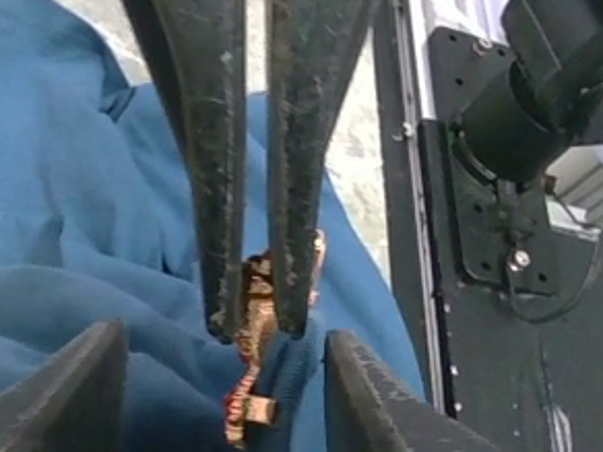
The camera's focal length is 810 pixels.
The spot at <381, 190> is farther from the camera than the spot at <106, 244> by 122 mm.
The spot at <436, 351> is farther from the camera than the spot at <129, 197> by 74 mm.
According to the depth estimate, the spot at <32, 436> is 90 mm from the camera.
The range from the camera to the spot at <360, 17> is 110 mm.
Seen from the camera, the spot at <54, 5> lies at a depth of 422 mm.
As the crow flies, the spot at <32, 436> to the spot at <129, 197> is 295 mm.
